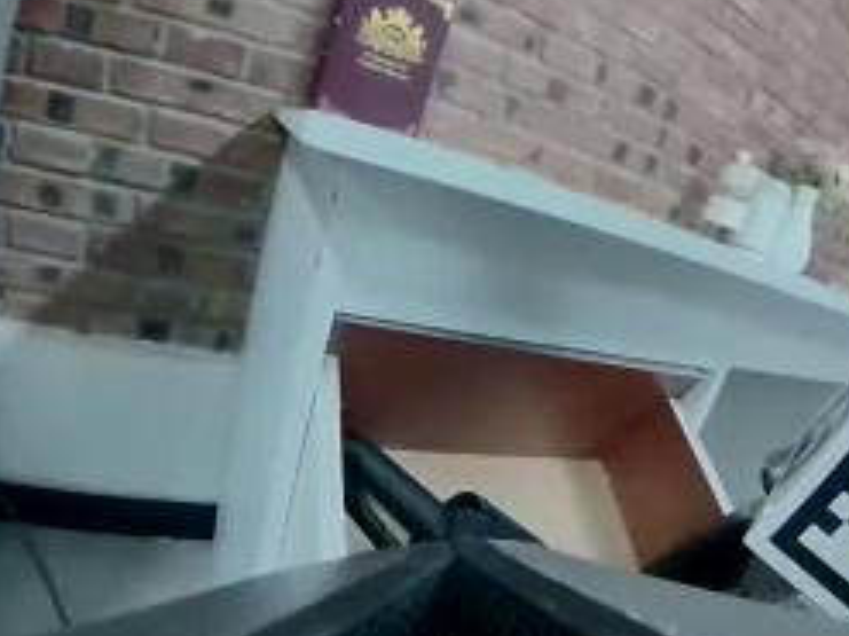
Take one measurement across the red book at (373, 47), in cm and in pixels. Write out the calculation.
Actual size ≈ 15.8 cm
Endpoints: (327, 35), (437, 64)
Size in pixels = sqrt((437 - 327)^2 + (64 - 35)^2) = 114 px
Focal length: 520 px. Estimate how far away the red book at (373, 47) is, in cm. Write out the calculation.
Depth = focal length * actual size / size in pixels = 520 * 15.8 / 114 = 72.1 cm
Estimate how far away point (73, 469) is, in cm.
70.9
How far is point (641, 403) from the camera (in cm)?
40.1
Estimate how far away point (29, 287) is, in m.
0.638
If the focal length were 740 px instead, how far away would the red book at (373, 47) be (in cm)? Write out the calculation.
Depth = focal length * actual size / size in pixels = 740 * 15.8 / 114 = 102.6 cm
